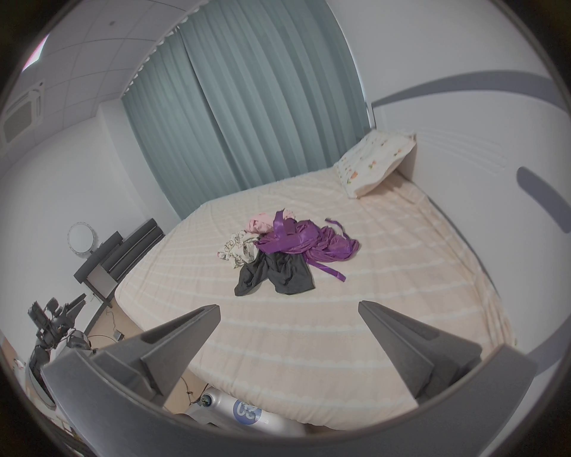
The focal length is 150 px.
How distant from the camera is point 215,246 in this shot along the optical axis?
31.47 inches

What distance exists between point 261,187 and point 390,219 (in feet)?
4.021

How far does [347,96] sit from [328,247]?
1.521 metres

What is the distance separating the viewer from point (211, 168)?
1917 millimetres

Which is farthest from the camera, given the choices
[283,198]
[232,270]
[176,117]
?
[176,117]

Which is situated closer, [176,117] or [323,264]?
[323,264]

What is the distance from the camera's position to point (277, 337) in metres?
0.320

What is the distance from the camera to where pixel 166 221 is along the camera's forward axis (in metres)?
2.471

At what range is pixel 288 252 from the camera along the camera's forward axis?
0.523 m

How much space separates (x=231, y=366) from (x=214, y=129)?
2103 mm

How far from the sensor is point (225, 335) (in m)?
0.360

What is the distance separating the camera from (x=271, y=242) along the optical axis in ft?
1.709

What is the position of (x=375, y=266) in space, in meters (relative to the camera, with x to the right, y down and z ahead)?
(0.251, 0.106, 0.386)

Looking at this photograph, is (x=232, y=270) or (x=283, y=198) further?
(x=283, y=198)

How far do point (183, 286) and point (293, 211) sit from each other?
2.132 feet

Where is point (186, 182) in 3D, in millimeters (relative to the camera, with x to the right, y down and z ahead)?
(-1578, -739, 2169)

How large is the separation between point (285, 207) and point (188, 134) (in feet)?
6.240

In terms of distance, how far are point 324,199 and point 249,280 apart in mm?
555

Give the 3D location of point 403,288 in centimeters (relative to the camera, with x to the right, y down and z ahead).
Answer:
(28.9, 14.5, 30.4)

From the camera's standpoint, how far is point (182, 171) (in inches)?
80.87

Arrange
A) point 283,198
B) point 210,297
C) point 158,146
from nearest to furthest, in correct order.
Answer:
point 210,297, point 283,198, point 158,146

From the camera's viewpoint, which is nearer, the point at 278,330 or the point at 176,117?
the point at 278,330

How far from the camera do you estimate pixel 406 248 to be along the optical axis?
38.8 cm
